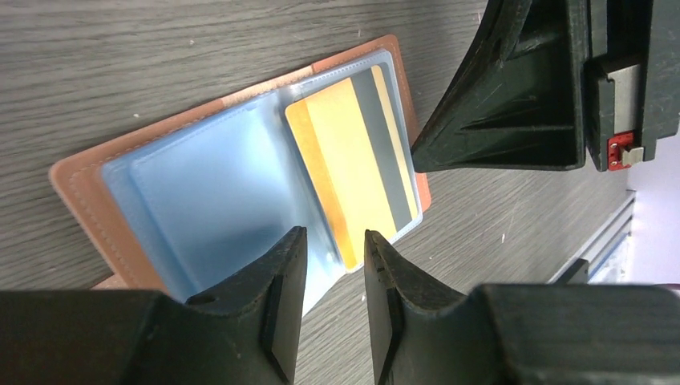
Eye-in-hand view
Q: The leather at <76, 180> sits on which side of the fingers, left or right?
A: left
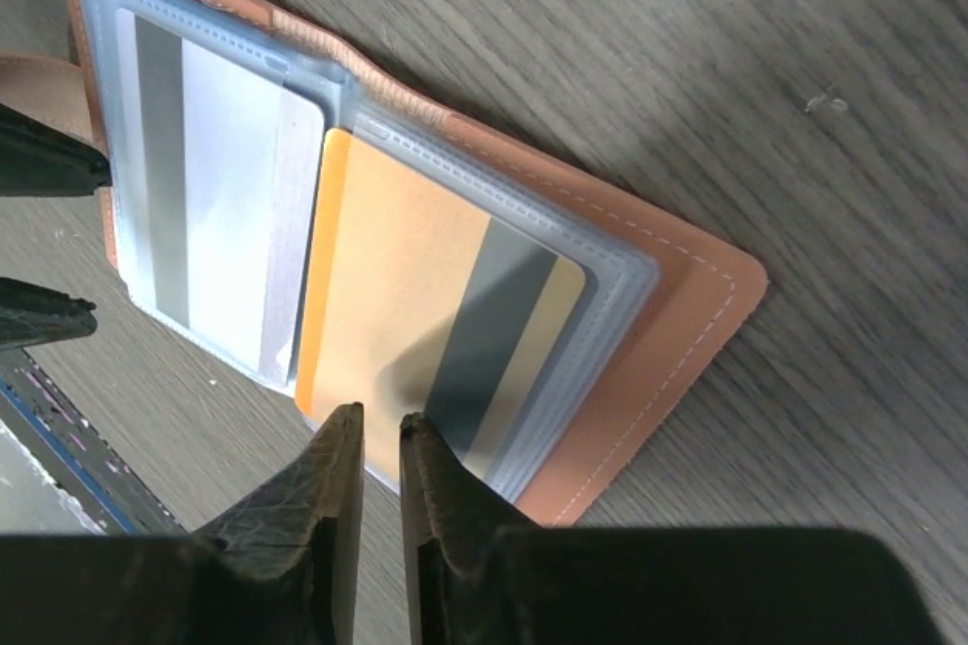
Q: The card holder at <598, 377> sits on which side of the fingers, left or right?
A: right
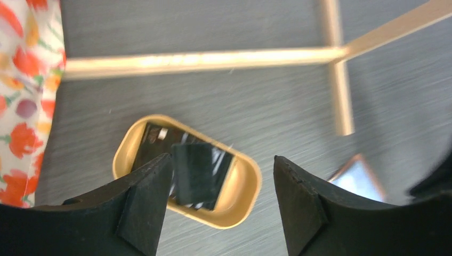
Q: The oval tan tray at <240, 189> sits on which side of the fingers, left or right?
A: right
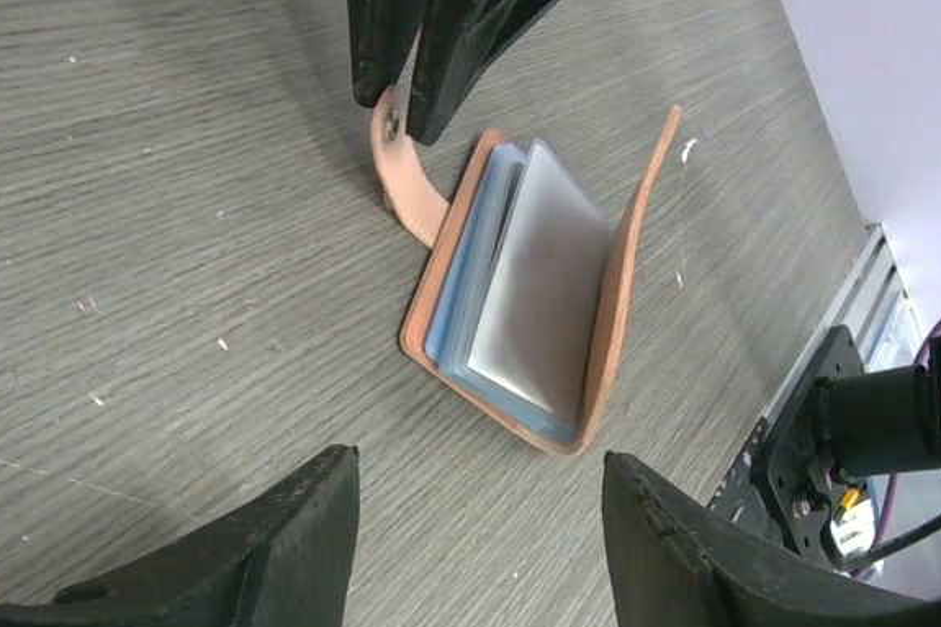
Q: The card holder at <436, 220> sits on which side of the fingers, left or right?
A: left
